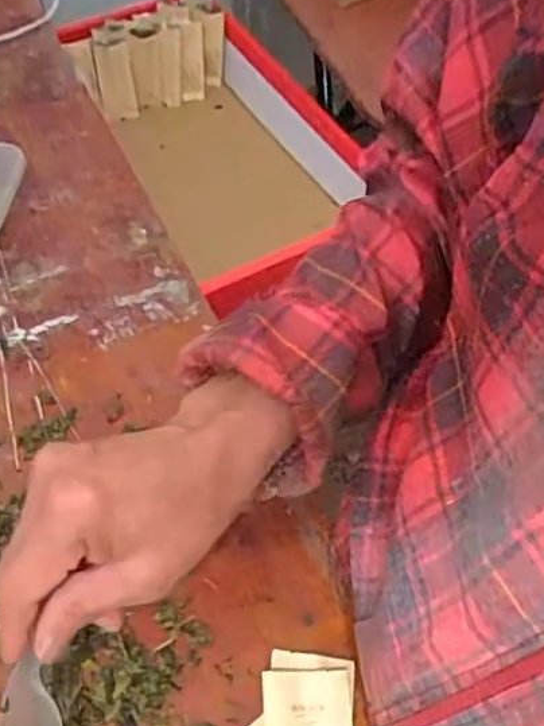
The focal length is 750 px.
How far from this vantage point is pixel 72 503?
0.956 ft

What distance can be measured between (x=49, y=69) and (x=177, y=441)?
1.814 feet

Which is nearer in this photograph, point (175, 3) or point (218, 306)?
point (218, 306)

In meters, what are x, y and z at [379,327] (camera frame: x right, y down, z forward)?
(0.053, -0.017, 0.380)

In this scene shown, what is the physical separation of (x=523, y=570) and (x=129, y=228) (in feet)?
1.559

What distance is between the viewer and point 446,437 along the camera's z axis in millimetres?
336

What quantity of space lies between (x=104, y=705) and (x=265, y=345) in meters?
0.247

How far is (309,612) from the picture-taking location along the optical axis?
48.1 cm

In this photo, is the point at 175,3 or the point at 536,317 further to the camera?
the point at 175,3

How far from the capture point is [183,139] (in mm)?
1215

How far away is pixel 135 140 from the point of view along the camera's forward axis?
3.862 ft

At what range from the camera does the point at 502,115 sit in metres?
0.341

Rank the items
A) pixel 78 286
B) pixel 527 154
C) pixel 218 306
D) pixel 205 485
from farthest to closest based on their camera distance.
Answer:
pixel 218 306 > pixel 78 286 > pixel 205 485 > pixel 527 154

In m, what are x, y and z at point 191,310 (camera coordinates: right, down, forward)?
(-0.065, -0.041, 0.603)

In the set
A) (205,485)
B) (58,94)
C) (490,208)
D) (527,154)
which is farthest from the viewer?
(58,94)

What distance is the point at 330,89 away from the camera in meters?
1.218

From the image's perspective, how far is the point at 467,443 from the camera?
1.047 feet

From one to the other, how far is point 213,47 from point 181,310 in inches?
26.19

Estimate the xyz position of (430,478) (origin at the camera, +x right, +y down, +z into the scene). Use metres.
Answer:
(0.070, 0.052, 0.332)

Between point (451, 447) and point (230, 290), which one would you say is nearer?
point (451, 447)

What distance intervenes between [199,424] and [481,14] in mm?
214

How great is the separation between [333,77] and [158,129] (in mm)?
282

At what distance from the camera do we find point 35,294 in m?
0.600
